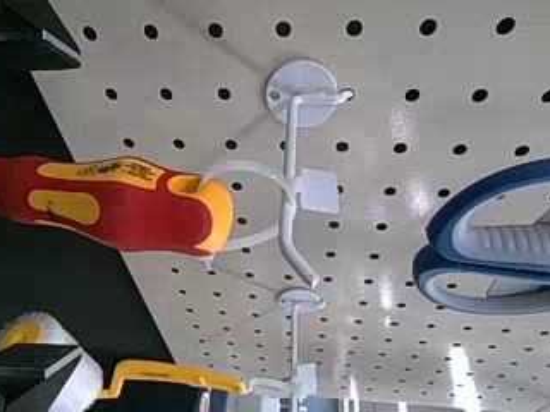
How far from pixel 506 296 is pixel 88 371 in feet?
0.87

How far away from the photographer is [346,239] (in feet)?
0.79

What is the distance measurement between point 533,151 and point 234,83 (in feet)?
0.48

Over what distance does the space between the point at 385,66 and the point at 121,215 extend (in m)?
0.12

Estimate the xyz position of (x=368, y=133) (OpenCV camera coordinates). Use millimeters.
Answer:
(46, -36, 185)

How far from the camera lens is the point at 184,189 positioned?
0.392 feet

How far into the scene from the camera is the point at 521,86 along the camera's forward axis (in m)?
0.16

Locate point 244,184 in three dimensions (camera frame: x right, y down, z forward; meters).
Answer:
(-0.018, -0.012, 0.215)

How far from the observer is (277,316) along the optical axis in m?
0.32

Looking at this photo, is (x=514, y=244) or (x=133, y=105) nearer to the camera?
(x=514, y=244)

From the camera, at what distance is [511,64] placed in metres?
0.16

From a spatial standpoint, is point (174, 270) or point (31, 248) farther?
point (31, 248)

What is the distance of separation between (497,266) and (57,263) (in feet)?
1.11

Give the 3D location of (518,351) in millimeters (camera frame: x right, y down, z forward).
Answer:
(206, 124, 319)

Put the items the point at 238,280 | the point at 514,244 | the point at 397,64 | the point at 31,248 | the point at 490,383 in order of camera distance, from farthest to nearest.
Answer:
the point at 490,383 → the point at 31,248 → the point at 238,280 → the point at 397,64 → the point at 514,244

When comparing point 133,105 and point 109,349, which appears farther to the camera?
point 109,349

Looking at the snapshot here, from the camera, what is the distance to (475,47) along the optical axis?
15.4 centimetres

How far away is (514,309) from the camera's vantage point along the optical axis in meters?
0.13

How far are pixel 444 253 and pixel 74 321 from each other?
16.44 inches

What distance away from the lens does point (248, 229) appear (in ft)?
0.79

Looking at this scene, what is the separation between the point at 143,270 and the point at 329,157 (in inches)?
6.87

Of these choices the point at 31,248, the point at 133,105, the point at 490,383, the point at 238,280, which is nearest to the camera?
the point at 133,105

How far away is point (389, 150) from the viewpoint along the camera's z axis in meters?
0.19
